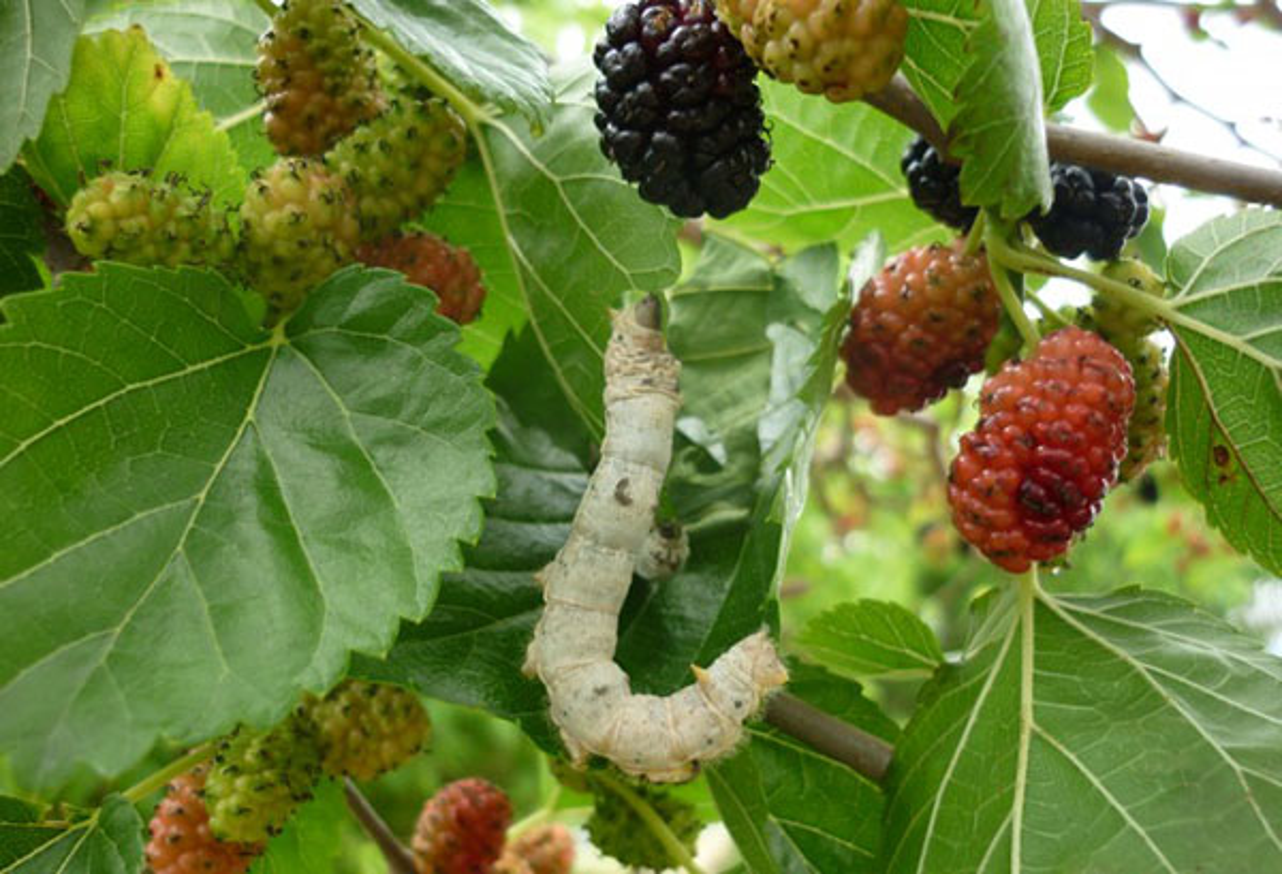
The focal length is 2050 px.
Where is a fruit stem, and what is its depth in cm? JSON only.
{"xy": [1086, 278], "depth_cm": 21.7}
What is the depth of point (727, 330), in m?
0.27
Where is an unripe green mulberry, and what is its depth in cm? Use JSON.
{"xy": [148, 223], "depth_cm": 20.8}
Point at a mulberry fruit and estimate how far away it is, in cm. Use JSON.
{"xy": [1043, 449], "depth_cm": 20.9}
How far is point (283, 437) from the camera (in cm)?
20.4
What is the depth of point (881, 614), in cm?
24.8
